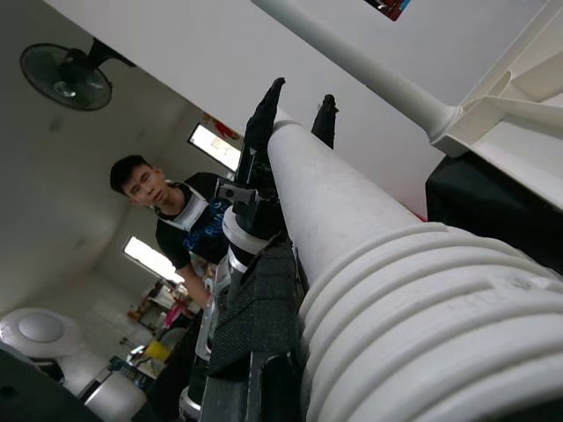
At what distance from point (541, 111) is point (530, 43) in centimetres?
16.2

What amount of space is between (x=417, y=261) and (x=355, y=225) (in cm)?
2.6

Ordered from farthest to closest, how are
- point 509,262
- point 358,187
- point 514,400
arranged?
point 358,187 → point 509,262 → point 514,400

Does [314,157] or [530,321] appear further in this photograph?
[314,157]

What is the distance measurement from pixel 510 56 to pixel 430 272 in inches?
17.07

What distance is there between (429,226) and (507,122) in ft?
1.066

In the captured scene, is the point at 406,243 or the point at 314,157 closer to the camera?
the point at 406,243

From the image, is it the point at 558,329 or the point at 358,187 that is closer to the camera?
the point at 558,329

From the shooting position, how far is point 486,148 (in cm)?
34.5

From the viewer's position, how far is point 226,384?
0.247ft

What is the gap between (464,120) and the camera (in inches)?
14.96

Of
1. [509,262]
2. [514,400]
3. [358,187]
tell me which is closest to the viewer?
[514,400]

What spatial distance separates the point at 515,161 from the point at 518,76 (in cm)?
12.4

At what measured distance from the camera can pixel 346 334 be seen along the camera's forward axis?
2.49 inches

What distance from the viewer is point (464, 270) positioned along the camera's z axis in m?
0.063

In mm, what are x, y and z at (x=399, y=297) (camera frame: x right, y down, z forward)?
(21, 16, 61)

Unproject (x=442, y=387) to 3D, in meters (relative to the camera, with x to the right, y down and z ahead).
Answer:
(0.024, 0.026, 0.052)

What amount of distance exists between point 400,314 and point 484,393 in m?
0.015

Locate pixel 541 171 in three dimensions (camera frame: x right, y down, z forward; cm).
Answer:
(19.2, -2.5, 26.1)

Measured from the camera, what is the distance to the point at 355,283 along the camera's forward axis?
0.070 meters

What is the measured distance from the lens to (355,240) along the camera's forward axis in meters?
0.085

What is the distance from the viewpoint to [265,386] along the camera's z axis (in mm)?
66

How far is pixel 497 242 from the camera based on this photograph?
8.2cm
